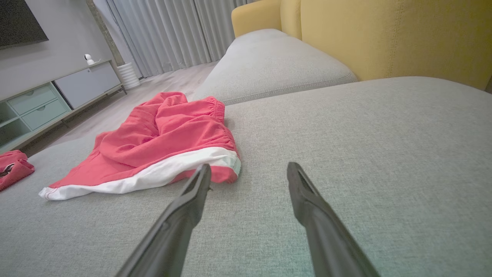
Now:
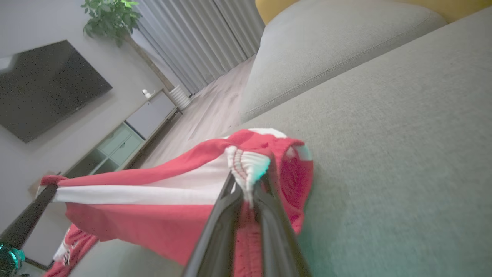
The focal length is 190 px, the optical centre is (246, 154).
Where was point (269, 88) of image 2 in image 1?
[222, 91]
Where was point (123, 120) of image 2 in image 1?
[51, 80]
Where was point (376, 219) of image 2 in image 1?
[262, 181]
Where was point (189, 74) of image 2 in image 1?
[146, 55]
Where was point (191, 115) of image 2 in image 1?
[137, 98]
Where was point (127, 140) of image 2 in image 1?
[49, 103]
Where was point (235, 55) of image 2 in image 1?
[199, 54]
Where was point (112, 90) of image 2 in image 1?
[46, 43]
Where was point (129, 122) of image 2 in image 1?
[57, 84]
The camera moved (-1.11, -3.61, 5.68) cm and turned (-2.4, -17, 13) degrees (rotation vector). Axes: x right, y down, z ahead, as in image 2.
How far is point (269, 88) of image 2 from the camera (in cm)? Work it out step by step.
Same point in image 1: (222, 91)
Lens distortion: small
With the camera's turn undone = (222, 91) rotated by (2.4, 17, -13) degrees = (264, 83)
Disparity in x = 264 - 269 = -5 px, too small to triangulate
Estimated depth ≈ 55.2 cm
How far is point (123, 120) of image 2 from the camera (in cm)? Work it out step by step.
Same point in image 1: (51, 80)
Lens distortion: too large to triangulate
Estimated depth ≈ 217.8 cm
